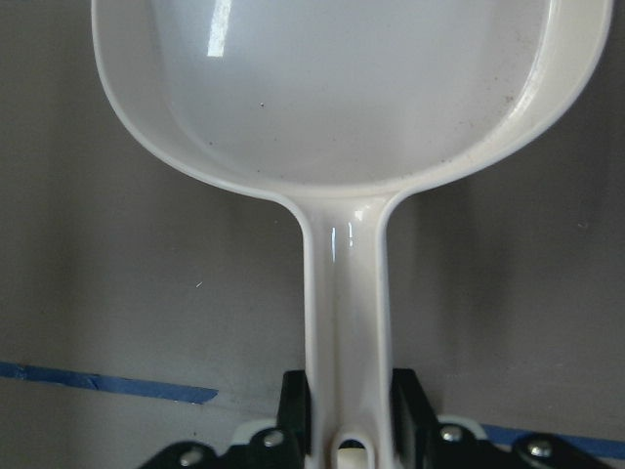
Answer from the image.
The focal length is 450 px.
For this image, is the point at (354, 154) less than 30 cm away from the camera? Yes
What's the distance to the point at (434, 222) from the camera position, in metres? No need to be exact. 0.24 m
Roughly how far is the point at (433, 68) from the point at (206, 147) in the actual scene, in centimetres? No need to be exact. 12 cm
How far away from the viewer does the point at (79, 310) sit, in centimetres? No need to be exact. 28 cm
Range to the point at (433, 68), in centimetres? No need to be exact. 23 cm
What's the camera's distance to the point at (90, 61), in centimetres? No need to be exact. 26 cm
